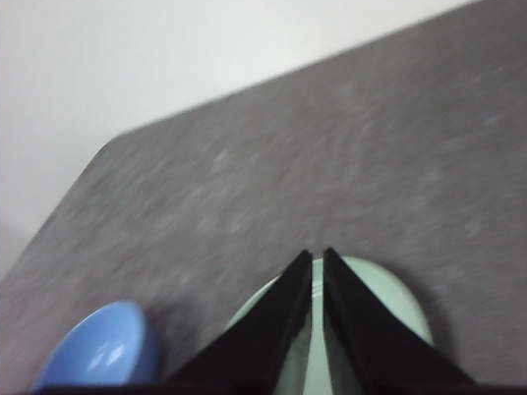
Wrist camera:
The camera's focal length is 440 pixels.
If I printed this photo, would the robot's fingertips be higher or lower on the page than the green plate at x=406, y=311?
Higher.

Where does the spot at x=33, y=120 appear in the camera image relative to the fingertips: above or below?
Above.

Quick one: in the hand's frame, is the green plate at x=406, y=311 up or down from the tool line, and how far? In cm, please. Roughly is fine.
Down by 16 cm.

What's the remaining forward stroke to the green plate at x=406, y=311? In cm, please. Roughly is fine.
Approximately 17 cm.

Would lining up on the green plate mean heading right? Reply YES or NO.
YES.

